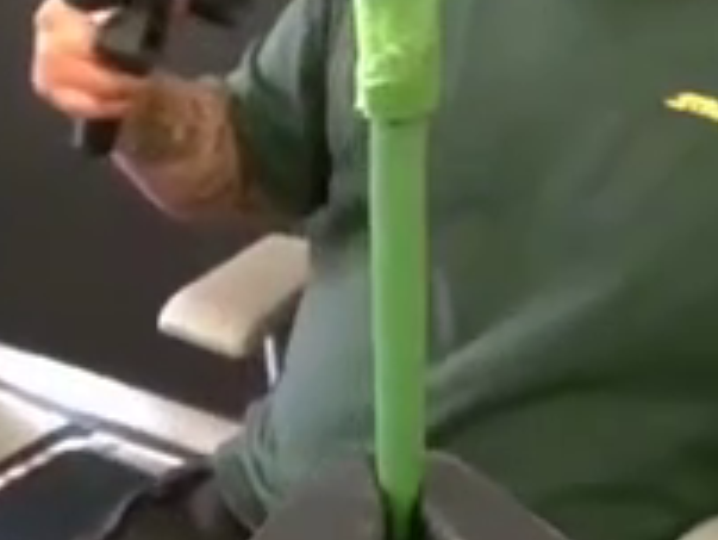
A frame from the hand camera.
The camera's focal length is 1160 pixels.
What's the range from the camera to pixel (634, 484) (inches)?
26.6 inches

How far from the camera would you say the seated person at (630, 227) is (inches)?
26.2 inches

Tell me the distance from the camera to pixel (105, 488). [inches]
92.8 inches

At what distance from the camera does pixel (694, 427) appear (inches)?
26.5 inches

What's the depth to pixel (609, 209) (inches)?
26.3 inches

What distance is pixel (76, 227) from the camera at (inches)?
102.2 inches

